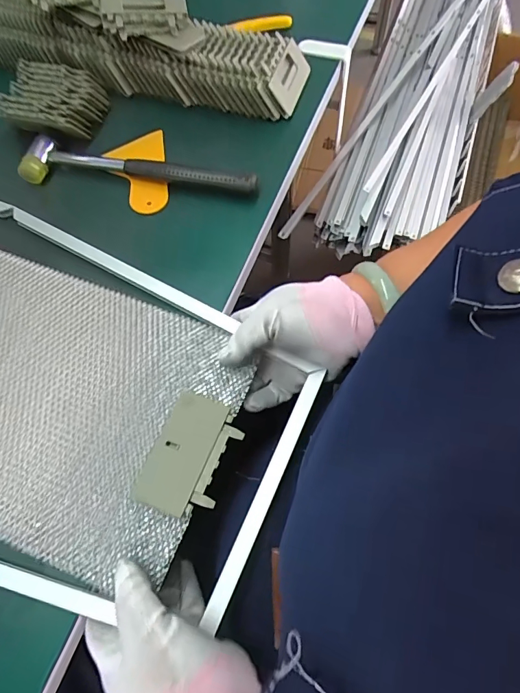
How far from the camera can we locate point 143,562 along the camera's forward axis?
0.290 metres

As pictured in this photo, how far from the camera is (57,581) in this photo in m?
0.284

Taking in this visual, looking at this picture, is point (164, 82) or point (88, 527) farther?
point (164, 82)

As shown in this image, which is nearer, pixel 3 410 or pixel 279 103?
pixel 3 410

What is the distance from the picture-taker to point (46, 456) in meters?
0.321

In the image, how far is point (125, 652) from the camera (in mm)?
242

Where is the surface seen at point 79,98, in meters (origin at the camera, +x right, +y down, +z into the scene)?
(-0.185, -0.254, 0.443)

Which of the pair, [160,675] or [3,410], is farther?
[3,410]

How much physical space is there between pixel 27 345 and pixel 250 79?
338mm

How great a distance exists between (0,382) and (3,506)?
0.318ft

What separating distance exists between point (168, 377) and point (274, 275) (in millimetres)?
866

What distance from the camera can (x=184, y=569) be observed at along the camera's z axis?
12.80 inches

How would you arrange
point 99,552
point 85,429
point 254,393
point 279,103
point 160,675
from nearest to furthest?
point 160,675 → point 99,552 → point 85,429 → point 254,393 → point 279,103

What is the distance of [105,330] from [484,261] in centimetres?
28.9

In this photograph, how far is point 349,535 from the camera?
0.147m

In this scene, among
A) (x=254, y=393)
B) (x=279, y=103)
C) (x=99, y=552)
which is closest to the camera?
(x=99, y=552)

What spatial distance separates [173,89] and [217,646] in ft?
1.662

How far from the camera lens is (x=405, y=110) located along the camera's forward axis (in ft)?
2.177

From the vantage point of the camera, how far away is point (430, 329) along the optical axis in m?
0.171

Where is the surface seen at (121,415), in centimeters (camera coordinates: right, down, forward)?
(-10.7, 5.3, 33.4)

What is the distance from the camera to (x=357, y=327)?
0.315 m

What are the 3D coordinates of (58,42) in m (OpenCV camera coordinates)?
(-0.220, -0.332, 0.473)

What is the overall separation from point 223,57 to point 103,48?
0.429 ft
